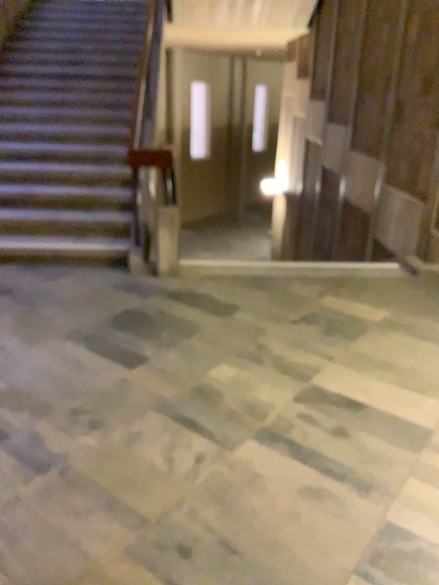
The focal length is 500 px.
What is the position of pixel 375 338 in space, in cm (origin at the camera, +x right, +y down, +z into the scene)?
(93, 31, 296)

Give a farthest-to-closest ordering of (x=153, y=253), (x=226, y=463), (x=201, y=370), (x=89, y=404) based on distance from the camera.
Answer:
(x=153, y=253) → (x=201, y=370) → (x=89, y=404) → (x=226, y=463)

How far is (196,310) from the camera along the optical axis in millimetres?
3277

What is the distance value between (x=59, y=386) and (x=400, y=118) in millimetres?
3887

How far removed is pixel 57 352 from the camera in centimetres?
269

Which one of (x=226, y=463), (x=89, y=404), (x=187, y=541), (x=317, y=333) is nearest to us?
(x=187, y=541)

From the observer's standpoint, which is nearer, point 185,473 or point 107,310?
point 185,473

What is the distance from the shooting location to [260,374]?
2.54 metres

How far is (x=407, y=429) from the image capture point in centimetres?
215

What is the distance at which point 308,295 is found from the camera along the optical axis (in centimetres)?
359

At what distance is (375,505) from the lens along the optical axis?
175 centimetres

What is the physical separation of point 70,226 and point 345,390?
283 centimetres

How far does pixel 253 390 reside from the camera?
2406mm

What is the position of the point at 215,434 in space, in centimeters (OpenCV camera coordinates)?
(-2, 62, 209)

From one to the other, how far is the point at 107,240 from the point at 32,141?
5.02ft

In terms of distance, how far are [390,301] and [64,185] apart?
3072 millimetres

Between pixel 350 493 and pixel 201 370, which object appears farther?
pixel 201 370

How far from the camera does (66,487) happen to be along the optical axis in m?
1.78

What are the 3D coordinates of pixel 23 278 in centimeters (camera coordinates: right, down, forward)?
(-147, -5, 374)

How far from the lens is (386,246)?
486 cm

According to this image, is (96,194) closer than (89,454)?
No

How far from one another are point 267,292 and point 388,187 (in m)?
2.02

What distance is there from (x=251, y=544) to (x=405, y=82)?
14.1 feet
